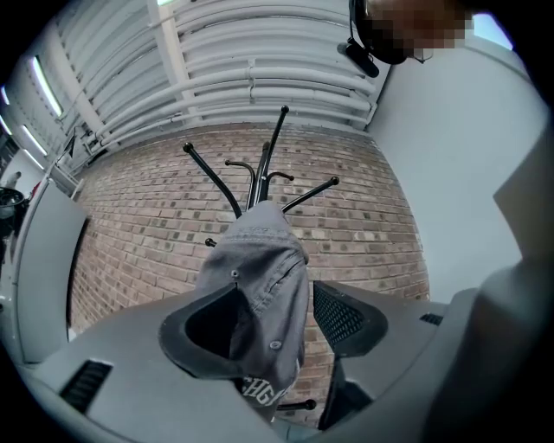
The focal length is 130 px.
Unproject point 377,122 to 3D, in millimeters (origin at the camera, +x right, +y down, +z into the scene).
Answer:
(1000, -974, 923)

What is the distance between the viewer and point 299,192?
0.669 meters

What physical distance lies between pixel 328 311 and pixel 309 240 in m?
0.500

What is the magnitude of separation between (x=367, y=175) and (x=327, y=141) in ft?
1.366

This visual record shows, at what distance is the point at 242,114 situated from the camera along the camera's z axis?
1020 millimetres

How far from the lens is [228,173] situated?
0.723 meters

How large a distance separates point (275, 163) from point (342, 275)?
0.705 m

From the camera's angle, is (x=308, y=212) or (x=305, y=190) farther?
(x=305, y=190)

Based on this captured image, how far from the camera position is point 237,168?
0.741 metres

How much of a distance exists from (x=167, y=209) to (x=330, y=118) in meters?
1.548

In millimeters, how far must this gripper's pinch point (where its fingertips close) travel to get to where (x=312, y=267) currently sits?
440

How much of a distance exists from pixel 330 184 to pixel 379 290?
544 mm

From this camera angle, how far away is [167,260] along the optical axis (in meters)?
0.490

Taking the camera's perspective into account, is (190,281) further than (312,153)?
No

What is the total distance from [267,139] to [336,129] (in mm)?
699

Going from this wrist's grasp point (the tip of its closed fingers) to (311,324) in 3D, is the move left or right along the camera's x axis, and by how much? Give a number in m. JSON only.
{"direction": "right", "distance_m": 0.121}

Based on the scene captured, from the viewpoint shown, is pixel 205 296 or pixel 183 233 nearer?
pixel 205 296

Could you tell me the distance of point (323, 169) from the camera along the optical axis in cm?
75.8

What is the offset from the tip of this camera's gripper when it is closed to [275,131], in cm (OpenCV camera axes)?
(-1.1, -30.3, 21.8)

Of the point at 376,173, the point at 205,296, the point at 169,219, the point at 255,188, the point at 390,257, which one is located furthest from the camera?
the point at 376,173

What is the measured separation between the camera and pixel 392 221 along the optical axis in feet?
1.998

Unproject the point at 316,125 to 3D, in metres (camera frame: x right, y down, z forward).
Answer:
(0.370, -0.897, 1.043)

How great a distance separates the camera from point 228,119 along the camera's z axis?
104.4cm

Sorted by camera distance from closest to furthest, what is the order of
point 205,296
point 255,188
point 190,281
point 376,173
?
point 205,296 → point 255,188 → point 190,281 → point 376,173

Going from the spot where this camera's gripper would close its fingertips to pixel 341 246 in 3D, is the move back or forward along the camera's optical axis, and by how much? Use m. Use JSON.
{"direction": "forward", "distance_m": 0.436}

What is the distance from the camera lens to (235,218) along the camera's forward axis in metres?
0.592

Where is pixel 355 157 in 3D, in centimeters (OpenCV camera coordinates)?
(58.4, -46.7, 83.8)
